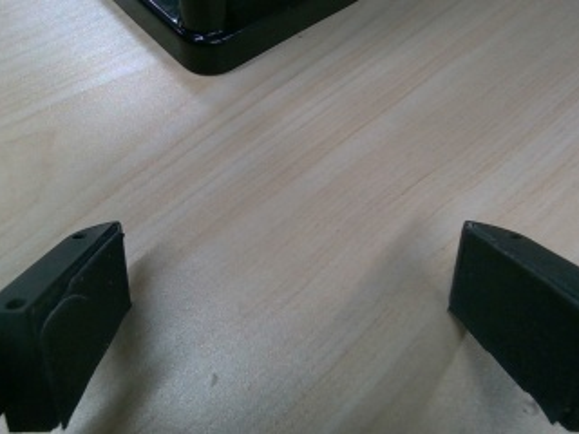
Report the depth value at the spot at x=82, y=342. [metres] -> 0.067 m
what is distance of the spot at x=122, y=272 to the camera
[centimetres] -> 8.2 cm
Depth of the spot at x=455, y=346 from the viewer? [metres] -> 0.101 m
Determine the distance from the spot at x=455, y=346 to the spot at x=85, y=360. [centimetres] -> 8.5 cm
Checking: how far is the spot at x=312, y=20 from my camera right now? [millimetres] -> 153 mm
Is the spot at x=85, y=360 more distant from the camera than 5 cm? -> yes
